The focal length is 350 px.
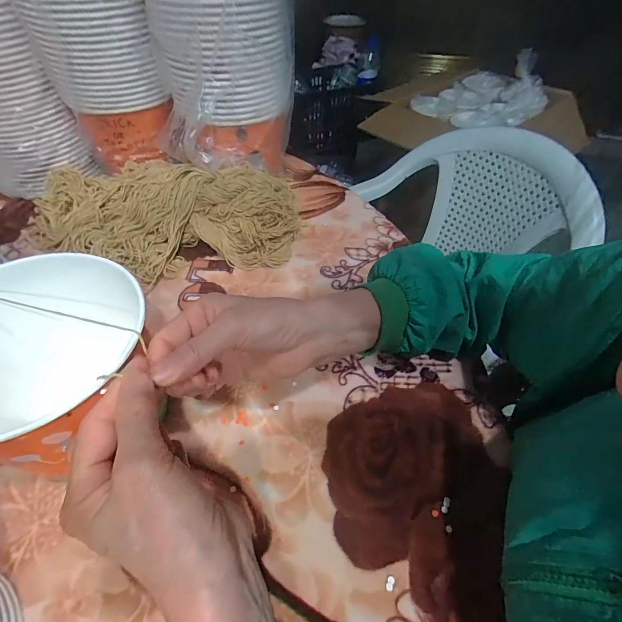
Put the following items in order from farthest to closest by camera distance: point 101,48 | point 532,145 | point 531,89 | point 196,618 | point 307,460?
point 531,89 → point 532,145 → point 101,48 → point 307,460 → point 196,618

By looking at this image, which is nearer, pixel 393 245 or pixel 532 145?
pixel 393 245

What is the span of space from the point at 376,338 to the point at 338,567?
7.17 inches

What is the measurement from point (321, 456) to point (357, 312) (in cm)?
13.9

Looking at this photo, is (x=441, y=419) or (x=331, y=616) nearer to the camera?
(x=331, y=616)

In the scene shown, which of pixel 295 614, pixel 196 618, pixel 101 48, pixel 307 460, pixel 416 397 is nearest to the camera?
pixel 196 618

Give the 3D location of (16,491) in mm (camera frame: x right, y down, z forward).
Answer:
(-253, 155, 302)

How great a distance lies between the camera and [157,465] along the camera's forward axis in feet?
0.58

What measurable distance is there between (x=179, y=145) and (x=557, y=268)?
1.468ft

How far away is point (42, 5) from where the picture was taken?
16.50 inches

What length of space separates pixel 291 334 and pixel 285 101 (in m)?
0.39

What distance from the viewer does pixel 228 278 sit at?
1.546 ft

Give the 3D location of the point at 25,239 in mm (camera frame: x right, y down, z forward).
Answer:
(-415, -103, 511)

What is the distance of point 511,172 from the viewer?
30.52 inches

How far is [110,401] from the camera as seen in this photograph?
0.678ft

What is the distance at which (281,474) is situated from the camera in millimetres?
314

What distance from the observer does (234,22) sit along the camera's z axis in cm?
40.0

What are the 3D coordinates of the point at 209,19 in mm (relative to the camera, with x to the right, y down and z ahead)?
(-112, -323, 390)

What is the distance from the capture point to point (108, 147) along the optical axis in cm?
54.9

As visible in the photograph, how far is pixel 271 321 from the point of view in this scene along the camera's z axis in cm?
24.8

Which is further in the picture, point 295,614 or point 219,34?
point 219,34

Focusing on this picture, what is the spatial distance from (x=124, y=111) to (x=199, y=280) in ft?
0.92

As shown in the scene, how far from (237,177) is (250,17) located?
17.5cm
